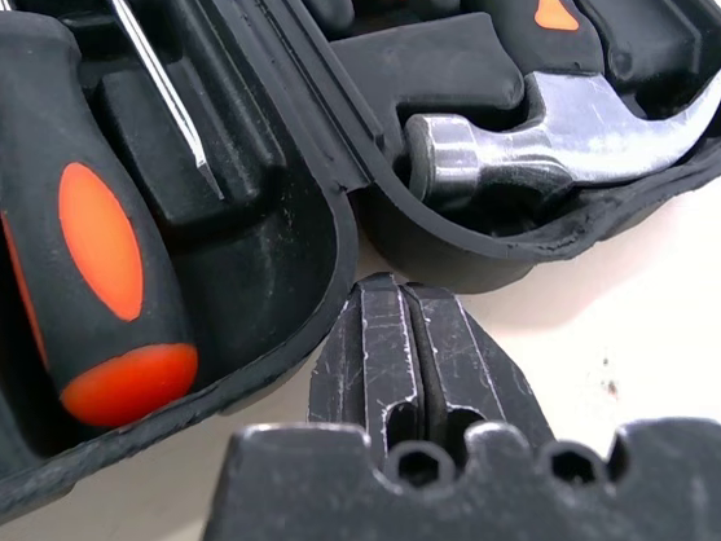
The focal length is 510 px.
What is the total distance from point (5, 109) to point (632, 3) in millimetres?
182

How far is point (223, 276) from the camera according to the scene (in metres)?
0.111

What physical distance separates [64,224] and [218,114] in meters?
0.046

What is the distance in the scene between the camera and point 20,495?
7.1 cm

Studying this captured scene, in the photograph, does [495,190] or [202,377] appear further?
[495,190]

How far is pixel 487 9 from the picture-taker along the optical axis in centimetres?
15.0

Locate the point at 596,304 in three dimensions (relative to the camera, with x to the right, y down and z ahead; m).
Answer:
(0.063, 0.009, 0.136)

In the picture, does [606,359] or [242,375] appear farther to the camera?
[606,359]

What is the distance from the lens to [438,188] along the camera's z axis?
0.116m

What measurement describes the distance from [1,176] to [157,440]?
0.058m

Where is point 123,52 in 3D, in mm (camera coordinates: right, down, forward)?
(-59, -55, 129)

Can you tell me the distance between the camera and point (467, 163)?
12.1 cm

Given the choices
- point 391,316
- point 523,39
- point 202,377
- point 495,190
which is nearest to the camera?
point 391,316

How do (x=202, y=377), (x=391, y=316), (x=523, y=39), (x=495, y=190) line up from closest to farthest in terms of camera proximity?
1. (x=391, y=316)
2. (x=202, y=377)
3. (x=495, y=190)
4. (x=523, y=39)

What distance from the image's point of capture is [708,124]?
0.491 feet

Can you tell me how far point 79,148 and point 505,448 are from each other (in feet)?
0.314

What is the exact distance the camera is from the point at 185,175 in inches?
4.46

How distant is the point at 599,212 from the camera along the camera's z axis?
0.119m

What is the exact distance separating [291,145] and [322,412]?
0.208ft

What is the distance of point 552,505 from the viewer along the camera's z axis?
0.043 m

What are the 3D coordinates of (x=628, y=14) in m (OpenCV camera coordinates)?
(0.087, -0.083, 0.164)

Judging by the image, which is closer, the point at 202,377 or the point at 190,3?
the point at 202,377

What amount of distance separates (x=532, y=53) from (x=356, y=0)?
2.07 inches
